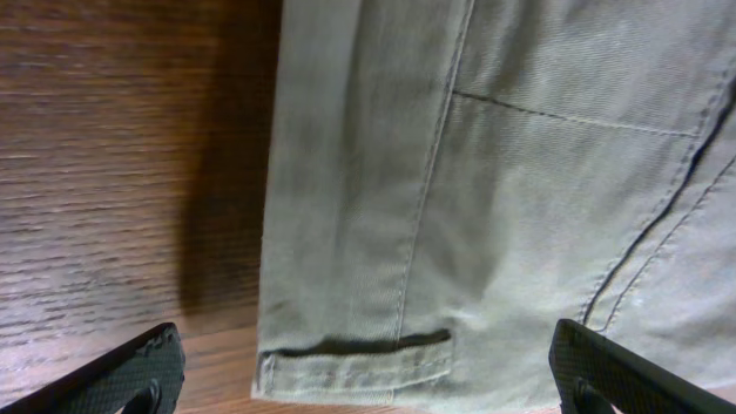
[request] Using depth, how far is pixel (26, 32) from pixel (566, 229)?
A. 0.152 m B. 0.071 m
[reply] A.
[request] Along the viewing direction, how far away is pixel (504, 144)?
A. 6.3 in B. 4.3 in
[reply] B.
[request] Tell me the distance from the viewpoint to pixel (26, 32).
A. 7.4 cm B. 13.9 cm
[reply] A.
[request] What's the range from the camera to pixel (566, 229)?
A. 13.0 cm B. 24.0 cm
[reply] A.
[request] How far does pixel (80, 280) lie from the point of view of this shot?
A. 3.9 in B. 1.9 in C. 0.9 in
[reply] A.
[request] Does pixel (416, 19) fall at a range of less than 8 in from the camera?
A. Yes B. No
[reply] A.
